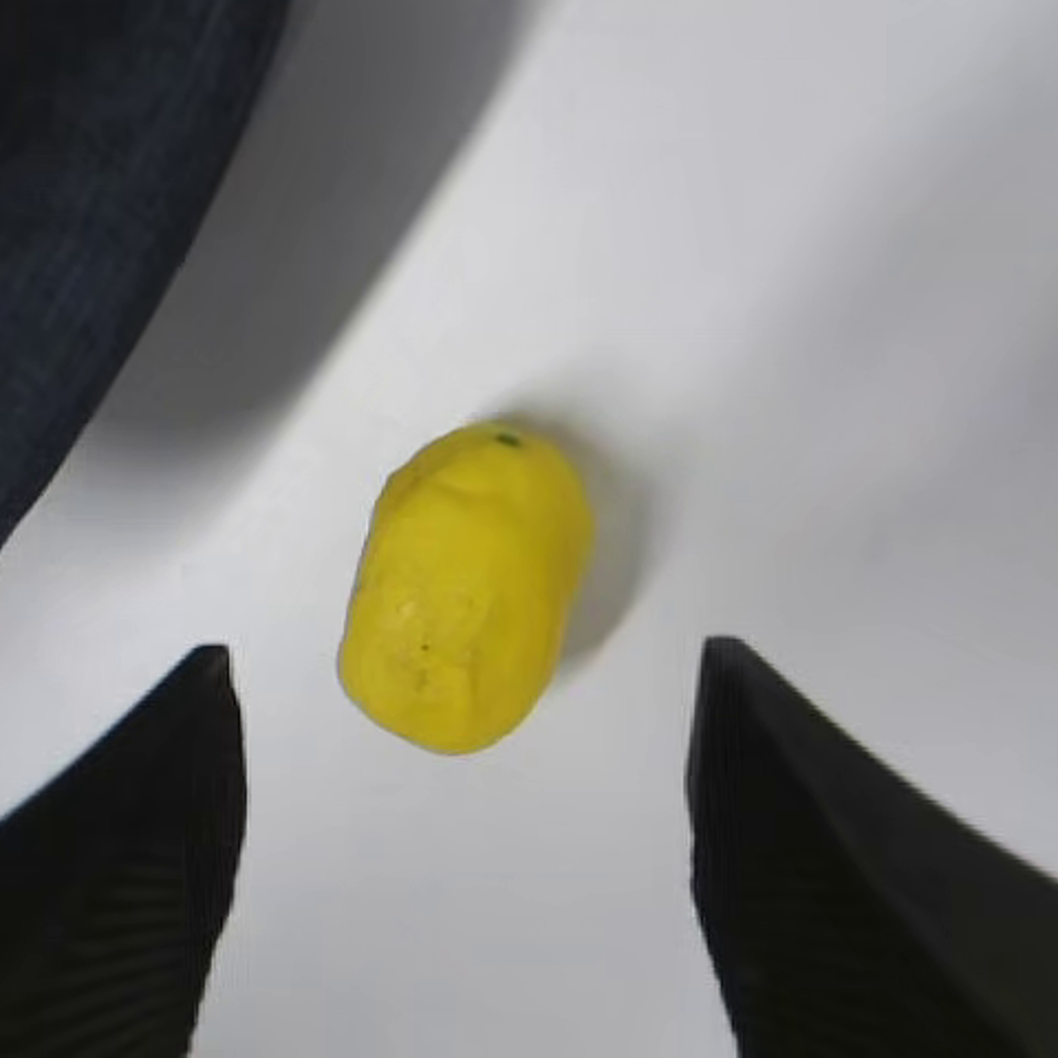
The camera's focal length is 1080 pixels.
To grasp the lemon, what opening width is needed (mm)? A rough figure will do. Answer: 38 mm.
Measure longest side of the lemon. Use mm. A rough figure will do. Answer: 59 mm.
